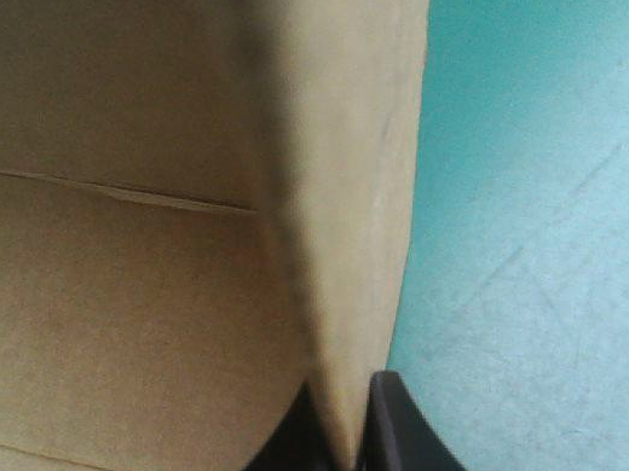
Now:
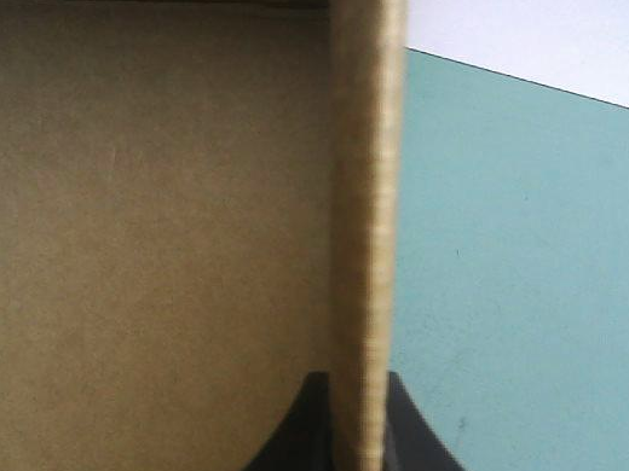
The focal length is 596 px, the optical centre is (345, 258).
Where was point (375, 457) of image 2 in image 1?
moved
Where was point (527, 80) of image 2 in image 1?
out of view
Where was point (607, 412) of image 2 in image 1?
out of view
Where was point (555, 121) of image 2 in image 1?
out of view
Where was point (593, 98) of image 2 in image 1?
out of view
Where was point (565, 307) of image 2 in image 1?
out of view
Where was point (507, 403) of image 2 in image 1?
out of view
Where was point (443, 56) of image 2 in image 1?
out of view
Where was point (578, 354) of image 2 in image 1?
out of view
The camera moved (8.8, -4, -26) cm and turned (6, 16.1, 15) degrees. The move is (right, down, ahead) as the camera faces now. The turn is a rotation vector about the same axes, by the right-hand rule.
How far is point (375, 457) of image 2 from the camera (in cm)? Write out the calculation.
Same point in image 1: it moved, so can't triangulate
Depth ≈ 8.6 cm
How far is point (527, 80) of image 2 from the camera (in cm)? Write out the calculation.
Same point in image 1: out of view, so can't triangulate
Depth ≈ 61.1 cm
